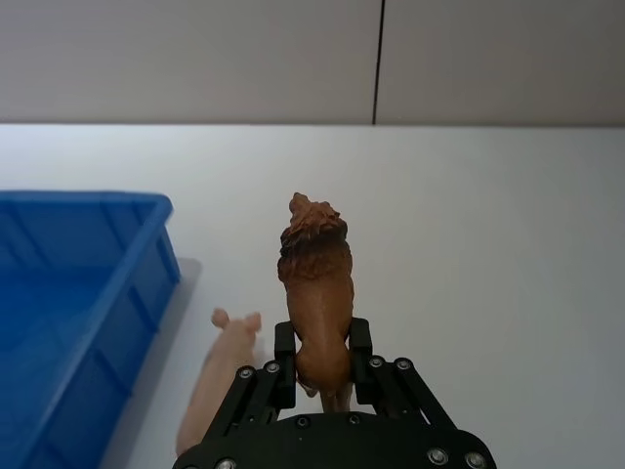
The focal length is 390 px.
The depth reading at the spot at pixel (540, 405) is 23.0 cm.
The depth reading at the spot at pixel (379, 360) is 14.8 cm.
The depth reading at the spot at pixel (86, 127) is 52.0 cm.
